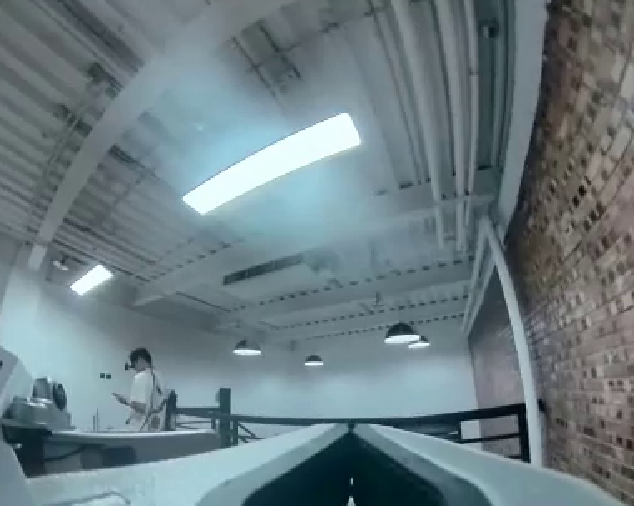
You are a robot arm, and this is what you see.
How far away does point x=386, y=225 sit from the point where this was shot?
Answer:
2.35 metres
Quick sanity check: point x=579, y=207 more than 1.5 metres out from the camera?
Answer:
nope
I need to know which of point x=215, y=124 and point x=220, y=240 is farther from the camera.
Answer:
point x=220, y=240
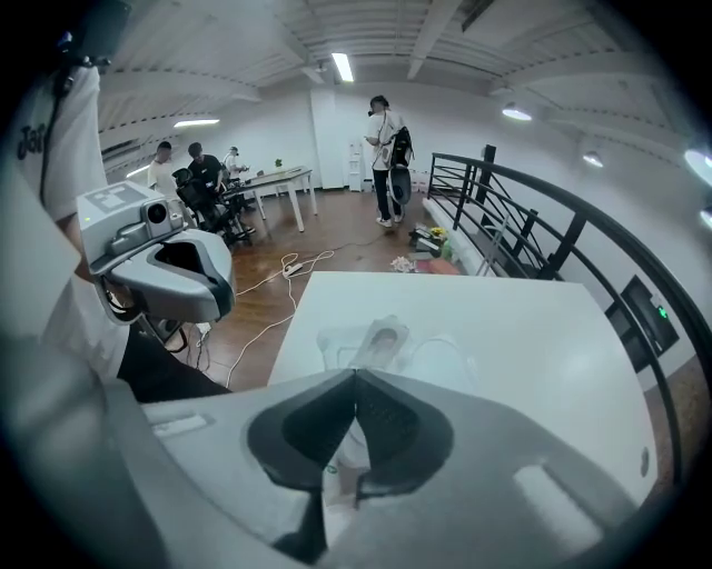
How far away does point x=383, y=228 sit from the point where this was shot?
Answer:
2.29 metres
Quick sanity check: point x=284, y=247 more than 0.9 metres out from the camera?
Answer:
yep
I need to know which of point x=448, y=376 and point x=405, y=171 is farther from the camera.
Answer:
point x=405, y=171
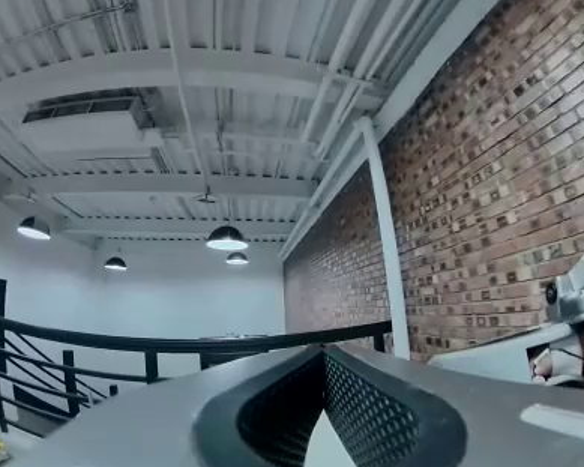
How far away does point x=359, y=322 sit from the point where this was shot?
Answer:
2.01 metres
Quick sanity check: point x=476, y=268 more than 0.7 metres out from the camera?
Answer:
yep
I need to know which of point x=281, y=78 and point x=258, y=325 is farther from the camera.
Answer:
point x=258, y=325
